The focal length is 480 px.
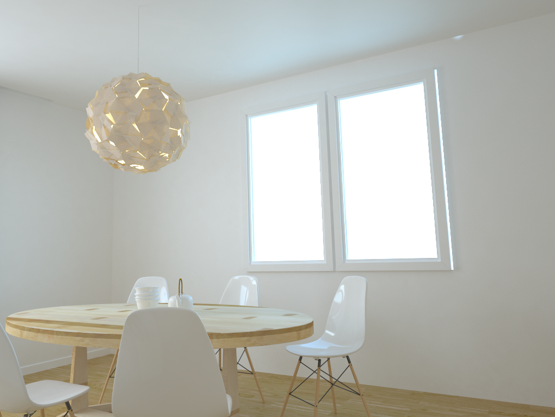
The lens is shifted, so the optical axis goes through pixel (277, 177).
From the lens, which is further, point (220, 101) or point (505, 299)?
point (220, 101)

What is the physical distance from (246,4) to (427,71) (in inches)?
61.5

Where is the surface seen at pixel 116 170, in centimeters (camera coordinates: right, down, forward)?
(-191, -9, 568)

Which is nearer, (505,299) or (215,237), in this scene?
(505,299)

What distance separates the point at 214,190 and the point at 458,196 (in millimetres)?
2363

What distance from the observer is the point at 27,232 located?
15.4ft

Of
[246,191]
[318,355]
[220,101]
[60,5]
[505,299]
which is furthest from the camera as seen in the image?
[220,101]

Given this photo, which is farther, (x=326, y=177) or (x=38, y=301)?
(x=38, y=301)

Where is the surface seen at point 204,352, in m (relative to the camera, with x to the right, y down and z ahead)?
(-0.26, 0.62, 1.72)

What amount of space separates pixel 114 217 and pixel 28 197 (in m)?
1.05

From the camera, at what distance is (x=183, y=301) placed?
9.26ft

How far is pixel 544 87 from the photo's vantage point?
3.41m

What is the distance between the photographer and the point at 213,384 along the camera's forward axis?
5.70ft

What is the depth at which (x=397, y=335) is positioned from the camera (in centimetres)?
376

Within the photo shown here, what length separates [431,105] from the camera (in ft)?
12.4

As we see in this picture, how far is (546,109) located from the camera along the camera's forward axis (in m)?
3.39

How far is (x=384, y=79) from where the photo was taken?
4001 mm

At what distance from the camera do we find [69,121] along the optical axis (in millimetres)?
5246

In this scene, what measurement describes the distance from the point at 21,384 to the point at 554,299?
3186 millimetres

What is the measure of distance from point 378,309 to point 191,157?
8.11 ft

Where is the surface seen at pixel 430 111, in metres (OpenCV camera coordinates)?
(1.20, -0.52, 3.77)

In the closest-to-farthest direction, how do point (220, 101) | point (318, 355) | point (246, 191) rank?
point (318, 355)
point (246, 191)
point (220, 101)

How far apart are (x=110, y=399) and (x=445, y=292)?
268cm
